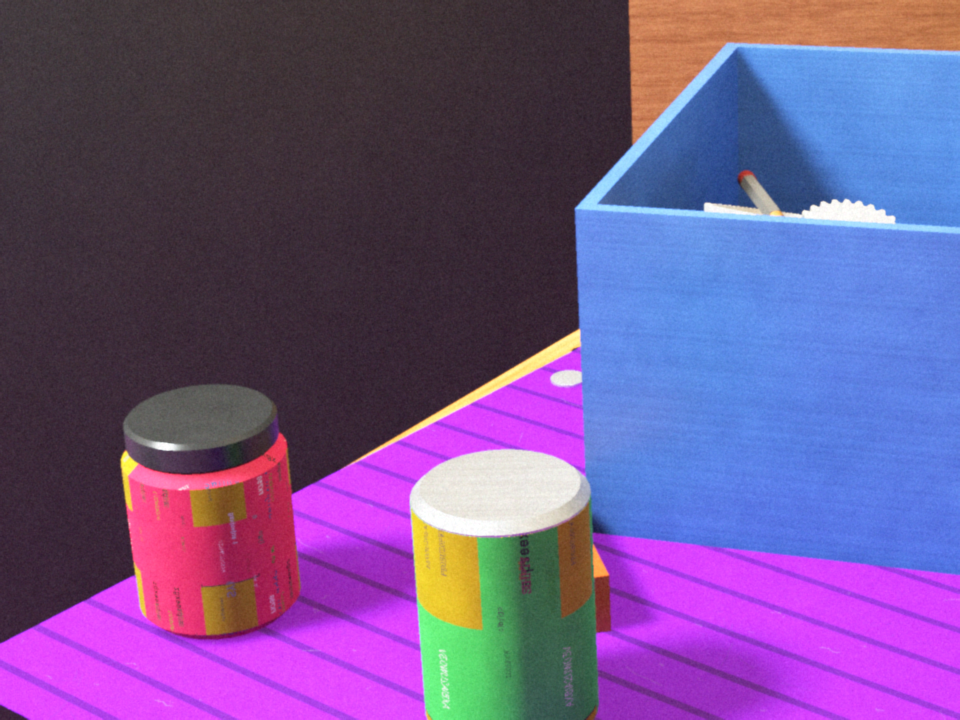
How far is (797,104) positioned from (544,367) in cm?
21.3

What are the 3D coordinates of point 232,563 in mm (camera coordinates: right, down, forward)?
(-112, 92, 983)

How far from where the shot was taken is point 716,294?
39.63 inches

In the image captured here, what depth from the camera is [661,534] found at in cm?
106.6

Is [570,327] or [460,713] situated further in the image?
[570,327]

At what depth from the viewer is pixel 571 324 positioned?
5.882 feet

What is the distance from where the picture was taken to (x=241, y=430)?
3.192 ft

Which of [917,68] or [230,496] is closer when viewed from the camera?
[230,496]

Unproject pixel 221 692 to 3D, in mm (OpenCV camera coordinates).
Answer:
(-114, 147, 959)

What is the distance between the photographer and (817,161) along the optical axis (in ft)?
4.178

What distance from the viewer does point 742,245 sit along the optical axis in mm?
993

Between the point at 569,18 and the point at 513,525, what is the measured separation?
0.913 meters

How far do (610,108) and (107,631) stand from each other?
2.880ft

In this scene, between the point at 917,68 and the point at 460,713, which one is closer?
the point at 460,713

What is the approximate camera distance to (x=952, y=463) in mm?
999

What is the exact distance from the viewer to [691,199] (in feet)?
3.905

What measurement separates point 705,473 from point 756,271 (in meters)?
0.109
